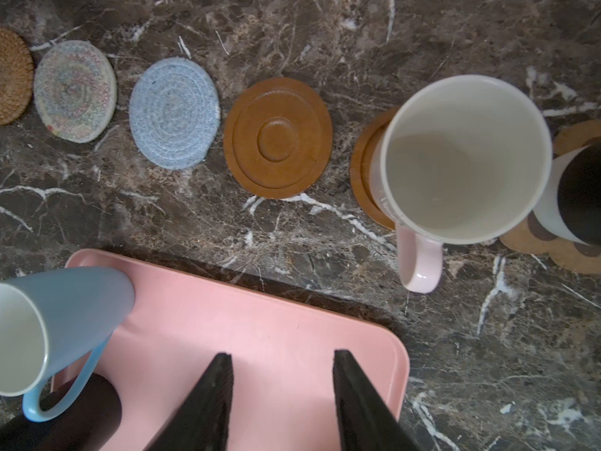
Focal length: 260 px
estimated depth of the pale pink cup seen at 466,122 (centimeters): 16.1
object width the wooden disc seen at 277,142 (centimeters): 10.7
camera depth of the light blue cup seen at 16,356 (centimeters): 21.8
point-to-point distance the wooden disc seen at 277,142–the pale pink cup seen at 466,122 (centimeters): 15.3
